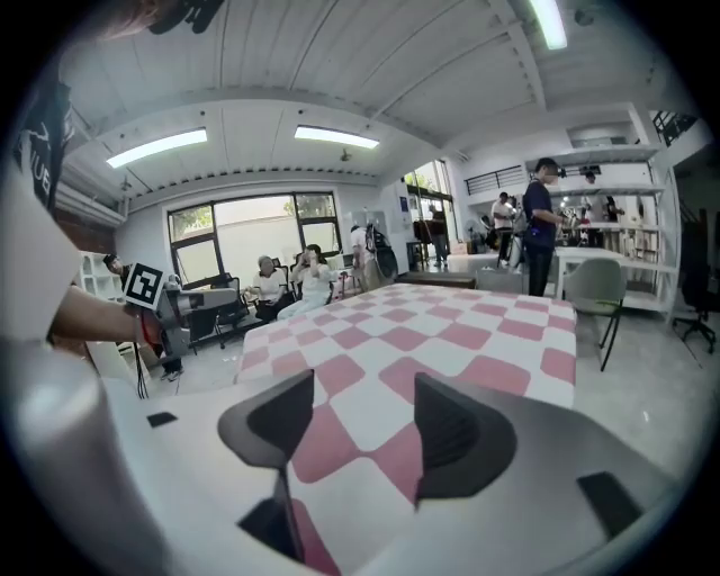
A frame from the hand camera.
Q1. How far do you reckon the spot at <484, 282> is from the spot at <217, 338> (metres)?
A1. 4.86

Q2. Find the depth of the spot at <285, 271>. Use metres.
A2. 2.44

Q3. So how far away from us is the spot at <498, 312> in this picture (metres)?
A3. 0.33

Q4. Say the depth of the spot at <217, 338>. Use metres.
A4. 2.44

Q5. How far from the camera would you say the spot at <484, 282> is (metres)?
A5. 2.59

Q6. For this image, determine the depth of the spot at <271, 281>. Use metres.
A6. 2.08

